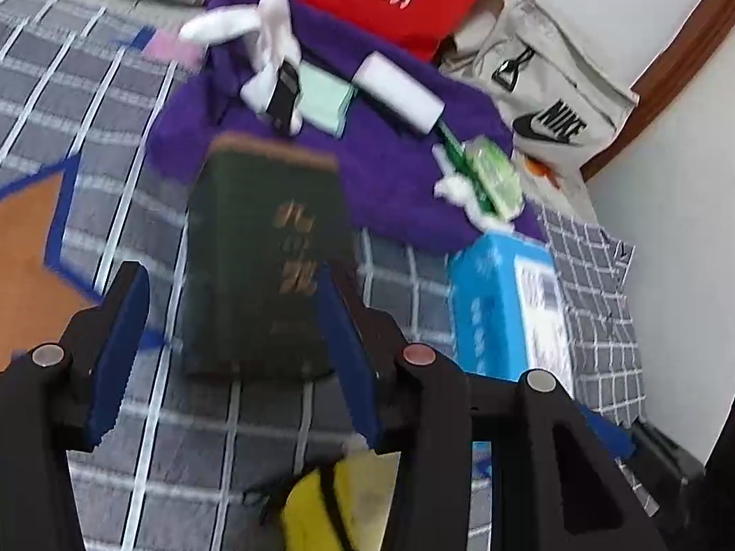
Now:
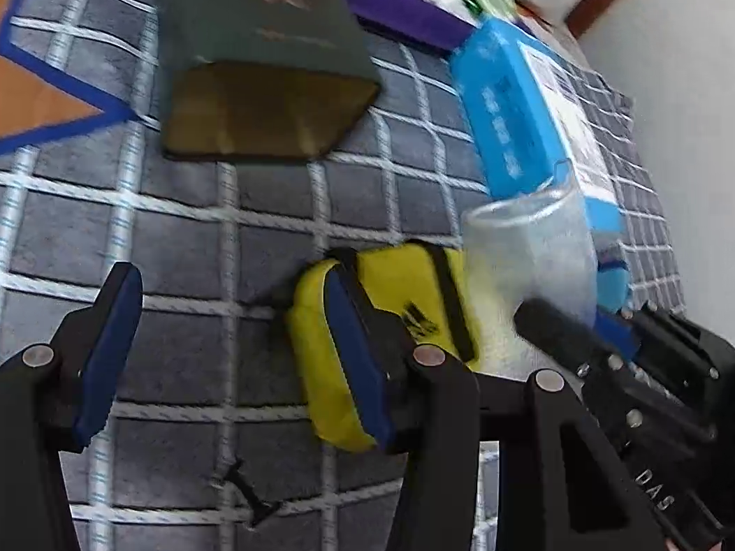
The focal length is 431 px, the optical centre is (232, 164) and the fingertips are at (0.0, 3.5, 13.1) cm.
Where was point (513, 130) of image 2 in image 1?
[488, 345]
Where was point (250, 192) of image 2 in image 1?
[250, 409]
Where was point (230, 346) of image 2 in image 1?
[220, 522]
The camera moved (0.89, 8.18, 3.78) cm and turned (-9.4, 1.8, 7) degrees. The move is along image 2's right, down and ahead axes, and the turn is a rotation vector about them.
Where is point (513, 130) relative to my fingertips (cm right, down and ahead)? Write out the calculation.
Match in image 1: (488, 345)
Lens distortion: too large to triangulate
Depth by eye ≈ 21.8 cm
Right of the camera ≈ 16.8 cm
Down from the camera ≈ -2.0 cm
From the fingertips = (right, down, depth) − fingertips = (16.8, -2.0, 21.8) − (0.0, 3.5, 13.1) = (16.8, -5.5, 8.7) cm
Would the fingertips close on that exact spot? no
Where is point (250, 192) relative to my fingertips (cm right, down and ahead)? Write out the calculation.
Match in image 1: (250, 409)
Lens distortion: too large to triangulate
Depth by eye ≈ 18.2 cm
Right of the camera = (x − centre x) × depth ÷ focal length = (250 − 232) × 18.2 ÷ 431 = 0.8 cm
Down from the camera = (y − centre y) × depth ÷ focal length = (192 − 164) × 18.2 ÷ 431 = 1.2 cm
From the fingertips = (right, down, depth) − fingertips = (0.8, 1.2, 18.2) − (0.0, 3.5, 13.1) = (0.8, -2.3, 5.1) cm
Would the fingertips close on that exact spot? no
